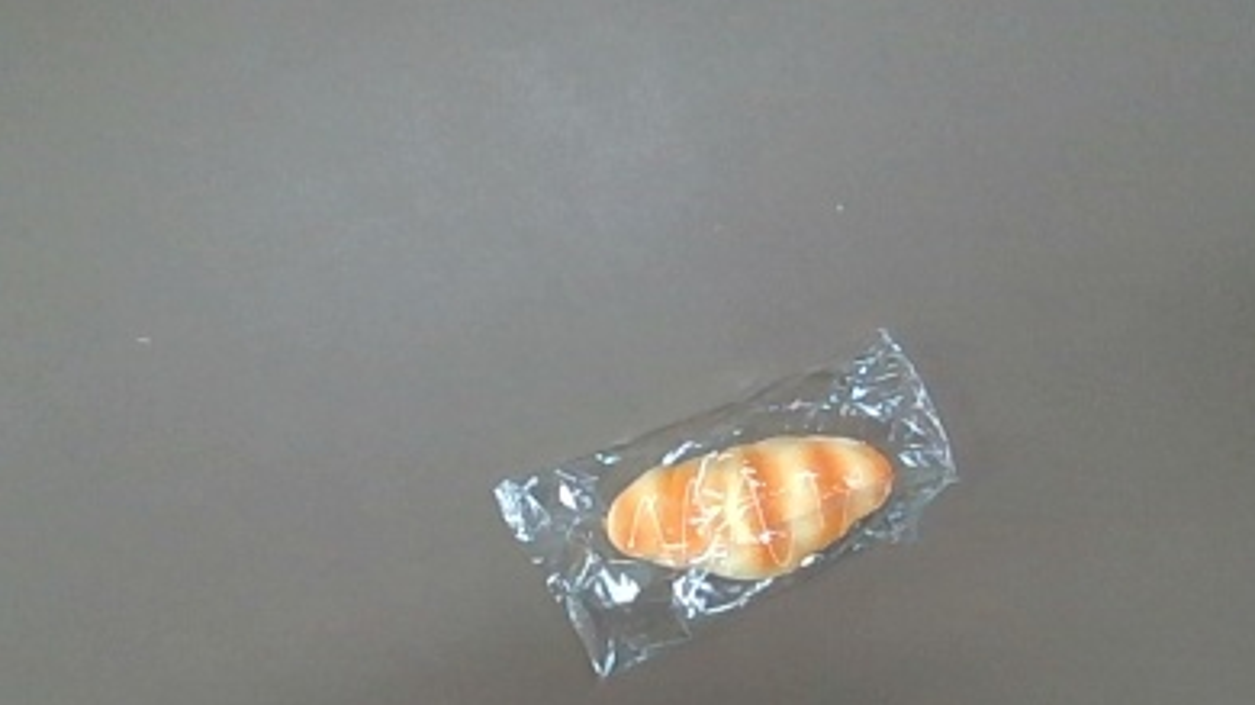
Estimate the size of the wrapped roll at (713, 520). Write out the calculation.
Real size ≈ 13.7 cm
Endpoints: (611, 543), (894, 481)
Size in pixels = √((894 - 611)² + (543 - 481)²) = 290 px
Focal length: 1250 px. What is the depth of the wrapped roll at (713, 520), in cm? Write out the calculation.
Distance = focal length · real size / size in pixels = 1250 · 13.7 / 290 = 59.1 cm
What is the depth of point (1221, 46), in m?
0.57
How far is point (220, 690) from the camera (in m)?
0.60
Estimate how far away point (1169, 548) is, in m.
0.60
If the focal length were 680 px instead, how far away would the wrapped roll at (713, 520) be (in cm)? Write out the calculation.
Distance = focal length · real size / size in pixels = 680 · 13.7 / 290 = 32.1 cm
